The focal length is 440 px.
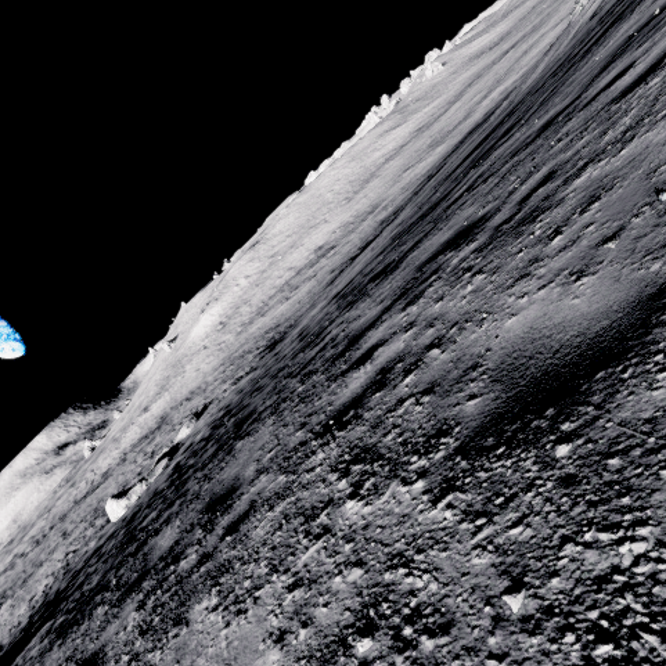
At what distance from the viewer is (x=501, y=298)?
281cm

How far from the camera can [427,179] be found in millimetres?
31733

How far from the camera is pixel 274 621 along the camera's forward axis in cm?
209

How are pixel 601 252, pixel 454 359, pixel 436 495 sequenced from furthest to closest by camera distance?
1. pixel 454 359
2. pixel 601 252
3. pixel 436 495

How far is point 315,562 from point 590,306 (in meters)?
1.80

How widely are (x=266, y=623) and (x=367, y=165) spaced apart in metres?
72.7

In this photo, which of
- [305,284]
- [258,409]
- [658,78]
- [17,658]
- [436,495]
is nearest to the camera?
[436,495]

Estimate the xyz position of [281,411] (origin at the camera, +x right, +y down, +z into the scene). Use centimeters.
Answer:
(-70, 111, 620)

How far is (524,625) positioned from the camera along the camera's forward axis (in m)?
1.07

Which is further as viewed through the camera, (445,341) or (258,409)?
(258,409)

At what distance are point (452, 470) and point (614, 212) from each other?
175cm

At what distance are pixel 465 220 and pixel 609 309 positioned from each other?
4.26 meters

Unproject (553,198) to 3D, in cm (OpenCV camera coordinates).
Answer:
(176, -107, 351)

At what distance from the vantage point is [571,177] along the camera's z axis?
3534mm

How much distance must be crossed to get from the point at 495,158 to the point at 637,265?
7.00 metres

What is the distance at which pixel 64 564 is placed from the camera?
98.6 feet

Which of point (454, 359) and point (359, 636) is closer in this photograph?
point (359, 636)

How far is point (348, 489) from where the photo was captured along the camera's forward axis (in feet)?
8.31

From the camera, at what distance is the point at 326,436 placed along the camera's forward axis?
3641mm

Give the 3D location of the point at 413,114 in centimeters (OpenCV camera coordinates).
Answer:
(1348, -3604, 7484)

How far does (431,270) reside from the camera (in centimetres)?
519

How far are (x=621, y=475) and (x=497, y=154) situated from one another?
8.21 m

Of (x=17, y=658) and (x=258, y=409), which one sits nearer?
(x=258, y=409)
